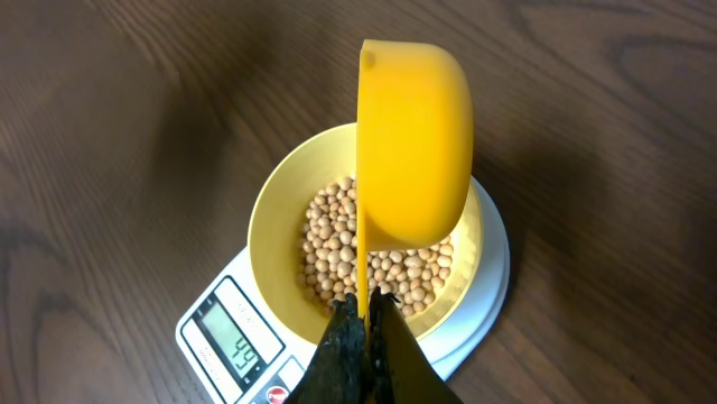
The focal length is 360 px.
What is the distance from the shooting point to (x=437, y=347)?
19.5 centimetres

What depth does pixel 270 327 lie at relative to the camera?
0.236 meters

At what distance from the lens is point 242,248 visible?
28.6 centimetres

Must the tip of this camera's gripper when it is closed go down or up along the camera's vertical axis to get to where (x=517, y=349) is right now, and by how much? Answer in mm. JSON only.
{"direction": "down", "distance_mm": 55}

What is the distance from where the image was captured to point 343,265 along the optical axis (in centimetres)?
20.3

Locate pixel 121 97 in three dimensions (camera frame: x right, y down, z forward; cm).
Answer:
(-25.0, -11.0, 38.5)

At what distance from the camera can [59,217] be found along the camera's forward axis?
13.53 inches

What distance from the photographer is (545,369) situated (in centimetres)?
21.1

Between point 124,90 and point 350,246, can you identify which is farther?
point 124,90

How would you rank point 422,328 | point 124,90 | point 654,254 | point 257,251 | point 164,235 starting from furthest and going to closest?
point 124,90 > point 164,235 > point 654,254 > point 257,251 > point 422,328

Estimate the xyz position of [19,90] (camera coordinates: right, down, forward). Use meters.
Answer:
(-0.403, -0.132, 0.433)

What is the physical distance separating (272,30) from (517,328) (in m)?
0.342

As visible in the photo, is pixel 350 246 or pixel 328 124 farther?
pixel 328 124

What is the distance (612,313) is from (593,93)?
156mm

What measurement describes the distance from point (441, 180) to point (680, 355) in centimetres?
21.0

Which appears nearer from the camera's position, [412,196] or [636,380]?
[412,196]

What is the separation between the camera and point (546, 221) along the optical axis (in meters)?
0.240

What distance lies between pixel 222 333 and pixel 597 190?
10.61 inches

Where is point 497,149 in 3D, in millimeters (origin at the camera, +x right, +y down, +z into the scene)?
(105, -37, 266)

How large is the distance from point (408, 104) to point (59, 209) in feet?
1.293

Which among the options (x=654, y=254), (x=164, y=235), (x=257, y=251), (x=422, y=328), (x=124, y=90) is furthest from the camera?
(x=124, y=90)

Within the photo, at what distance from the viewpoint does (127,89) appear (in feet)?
1.274

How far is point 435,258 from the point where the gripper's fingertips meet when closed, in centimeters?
11.4

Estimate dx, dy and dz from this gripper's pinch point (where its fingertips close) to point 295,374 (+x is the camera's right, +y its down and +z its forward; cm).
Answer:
(-3.7, 7.2, 12.8)

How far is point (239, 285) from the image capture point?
253mm

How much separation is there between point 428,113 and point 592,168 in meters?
0.209

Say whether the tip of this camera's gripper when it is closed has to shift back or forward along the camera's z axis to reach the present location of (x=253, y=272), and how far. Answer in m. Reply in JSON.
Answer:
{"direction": "forward", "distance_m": 0.090}
